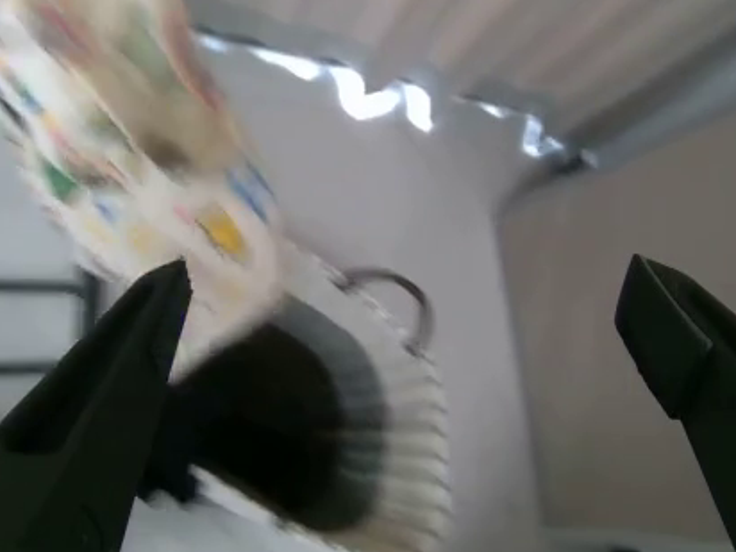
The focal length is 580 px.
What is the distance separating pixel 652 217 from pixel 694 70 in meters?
0.392

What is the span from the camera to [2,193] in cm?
101.8

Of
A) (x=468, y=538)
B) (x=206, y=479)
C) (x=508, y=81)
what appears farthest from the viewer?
(x=508, y=81)

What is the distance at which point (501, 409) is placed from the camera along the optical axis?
4.469 feet

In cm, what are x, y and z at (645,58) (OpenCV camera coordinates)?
(66.3, -52.1, 139.7)

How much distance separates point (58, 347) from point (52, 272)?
13.5 centimetres

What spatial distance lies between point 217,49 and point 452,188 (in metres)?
0.638

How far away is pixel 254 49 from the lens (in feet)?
4.284

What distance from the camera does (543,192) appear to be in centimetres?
139.7

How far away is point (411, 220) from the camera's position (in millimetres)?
1387

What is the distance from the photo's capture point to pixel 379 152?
4.585 feet

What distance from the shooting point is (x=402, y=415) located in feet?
2.799

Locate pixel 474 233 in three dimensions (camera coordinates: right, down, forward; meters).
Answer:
(0.265, -0.107, 1.463)

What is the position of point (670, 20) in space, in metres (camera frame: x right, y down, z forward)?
(0.674, -0.569, 1.302)

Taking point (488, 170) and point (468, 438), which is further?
point (488, 170)

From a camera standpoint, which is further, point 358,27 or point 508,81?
point 508,81

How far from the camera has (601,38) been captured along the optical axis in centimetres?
136.3

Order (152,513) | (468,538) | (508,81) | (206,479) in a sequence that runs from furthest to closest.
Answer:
(508,81)
(468,538)
(152,513)
(206,479)

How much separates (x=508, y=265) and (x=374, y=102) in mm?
522

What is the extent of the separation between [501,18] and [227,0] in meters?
0.564

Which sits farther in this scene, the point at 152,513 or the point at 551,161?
the point at 551,161

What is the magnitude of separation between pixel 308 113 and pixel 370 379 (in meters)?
0.693

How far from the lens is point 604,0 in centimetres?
123.5
